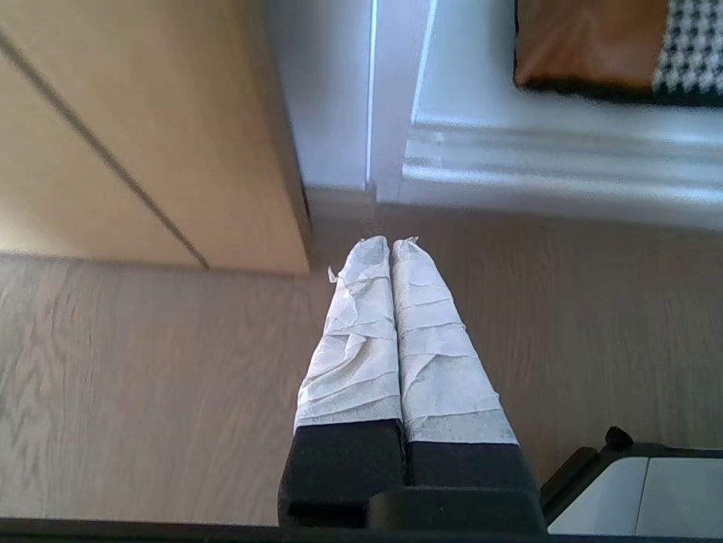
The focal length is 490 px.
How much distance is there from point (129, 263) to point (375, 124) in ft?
1.378

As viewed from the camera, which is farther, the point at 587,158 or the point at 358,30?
the point at 587,158

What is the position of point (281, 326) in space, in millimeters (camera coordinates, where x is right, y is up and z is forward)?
(-115, -79, 700)

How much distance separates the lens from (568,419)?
0.677 metres

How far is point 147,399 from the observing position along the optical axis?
2.169ft

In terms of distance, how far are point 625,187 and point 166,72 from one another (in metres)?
0.643

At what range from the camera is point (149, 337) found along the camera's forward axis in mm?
686

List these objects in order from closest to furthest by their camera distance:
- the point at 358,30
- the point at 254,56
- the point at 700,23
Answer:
the point at 254,56
the point at 358,30
the point at 700,23

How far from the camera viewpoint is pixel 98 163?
1.408 ft

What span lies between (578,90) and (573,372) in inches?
15.27

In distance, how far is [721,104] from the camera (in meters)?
0.665

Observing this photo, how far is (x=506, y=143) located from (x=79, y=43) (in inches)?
23.03

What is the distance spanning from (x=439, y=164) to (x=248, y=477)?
19.95 inches

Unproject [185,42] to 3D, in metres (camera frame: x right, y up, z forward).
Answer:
(-0.104, 0.135, 0.285)

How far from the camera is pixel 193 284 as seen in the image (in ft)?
2.341

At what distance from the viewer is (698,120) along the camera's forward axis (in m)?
0.731

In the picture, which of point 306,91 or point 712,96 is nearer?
point 306,91

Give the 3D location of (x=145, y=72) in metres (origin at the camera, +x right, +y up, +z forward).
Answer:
(-0.139, 0.128, 0.310)

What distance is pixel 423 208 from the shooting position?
2.513 ft

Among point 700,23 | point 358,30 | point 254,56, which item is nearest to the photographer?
point 254,56

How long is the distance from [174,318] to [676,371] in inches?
28.07

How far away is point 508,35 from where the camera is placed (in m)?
0.781
